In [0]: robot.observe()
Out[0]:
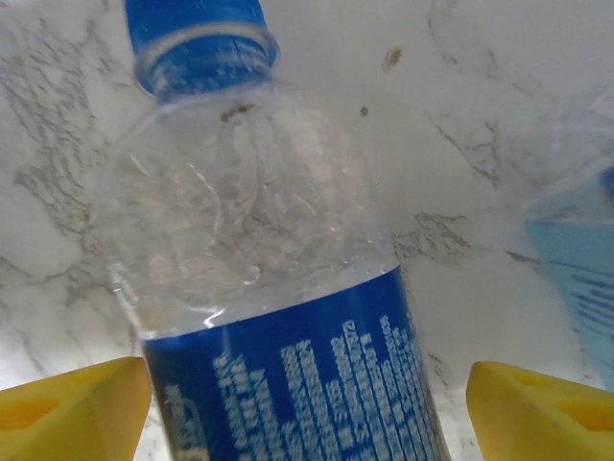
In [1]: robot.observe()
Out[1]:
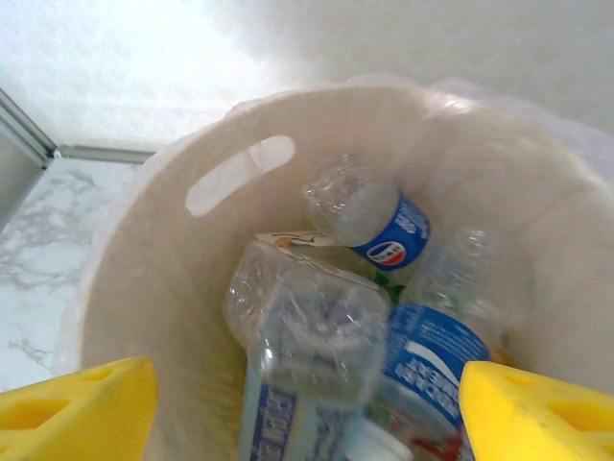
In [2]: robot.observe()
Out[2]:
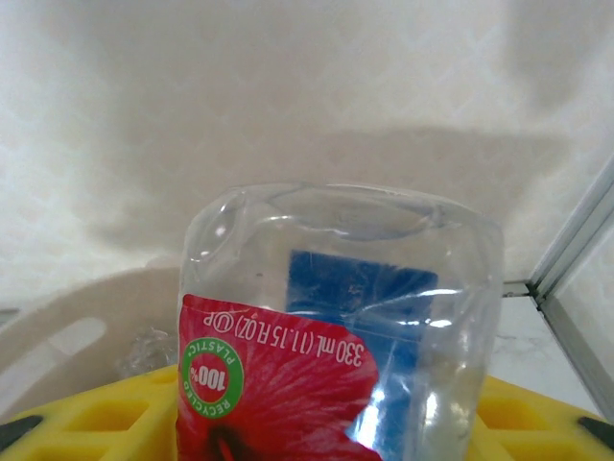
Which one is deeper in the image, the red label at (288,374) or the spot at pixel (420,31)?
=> The spot at pixel (420,31) lies farther out.
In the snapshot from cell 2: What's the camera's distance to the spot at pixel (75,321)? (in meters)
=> The camera is 0.260 m from the spot at pixel (75,321).
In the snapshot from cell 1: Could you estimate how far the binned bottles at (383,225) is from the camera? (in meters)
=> That's 0.257 m.
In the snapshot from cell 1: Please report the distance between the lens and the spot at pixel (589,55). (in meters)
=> That's 0.376 m.
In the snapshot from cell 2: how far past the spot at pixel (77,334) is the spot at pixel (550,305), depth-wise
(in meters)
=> That's about 0.364 m.
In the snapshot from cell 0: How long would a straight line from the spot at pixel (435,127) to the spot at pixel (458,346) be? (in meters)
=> Somewhere around 0.062 m.
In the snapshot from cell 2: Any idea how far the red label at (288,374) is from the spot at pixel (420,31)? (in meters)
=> It's about 0.378 m.
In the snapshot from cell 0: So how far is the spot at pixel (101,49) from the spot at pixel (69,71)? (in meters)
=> They're about 0.012 m apart.
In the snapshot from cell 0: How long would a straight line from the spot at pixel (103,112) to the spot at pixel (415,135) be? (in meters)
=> The distance is about 0.093 m.
